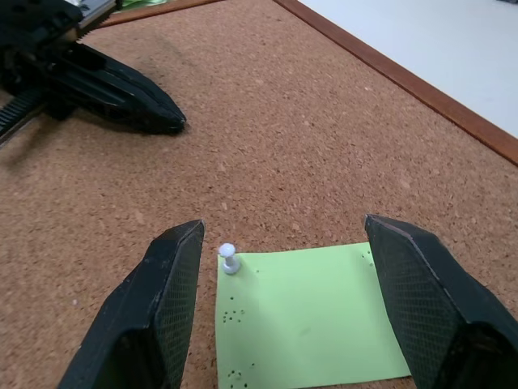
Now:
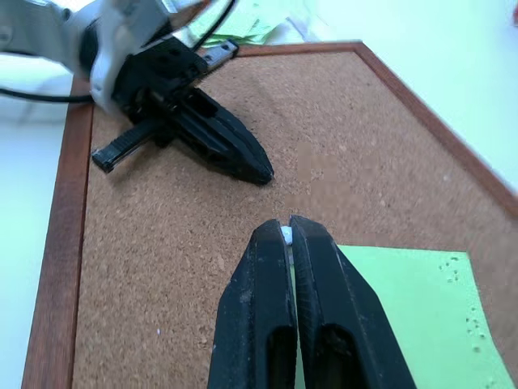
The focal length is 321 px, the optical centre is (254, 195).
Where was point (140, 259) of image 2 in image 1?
[47, 235]
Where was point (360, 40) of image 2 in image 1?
out of view
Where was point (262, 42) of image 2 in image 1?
[162, 2]
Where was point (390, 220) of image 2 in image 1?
[315, 138]
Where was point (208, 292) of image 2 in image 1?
[128, 250]
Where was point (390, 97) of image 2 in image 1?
[303, 27]
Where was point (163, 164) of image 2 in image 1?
[64, 137]
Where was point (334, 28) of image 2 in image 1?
out of view
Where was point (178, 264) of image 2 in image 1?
[91, 230]
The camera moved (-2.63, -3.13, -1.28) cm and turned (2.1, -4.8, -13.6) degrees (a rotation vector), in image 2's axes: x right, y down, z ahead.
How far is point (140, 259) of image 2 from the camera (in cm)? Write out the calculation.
Match in image 1: (47, 235)
Lens distortion: small
With the camera's turn undone = (47, 235) rotated by (-2.1, 4.8, 13.6) degrees = (78, 200)
Parallax in x = 78 - 140 = -62 px
Pixels from centre = 78 - 254 = -176 px
Depth = (focal length · move right - pixels from centre · move ahead) / parallax = (321 · (-2.63) - (-176) · (-1.28)) / (-62) = (-844.23 - 225.28) / (-62) = -1069.51 / (-62) = 17.3 cm
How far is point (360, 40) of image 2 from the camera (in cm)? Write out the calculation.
Match in image 1: out of view, so can't triangulate
Estimated depth ≈ 36.3 cm
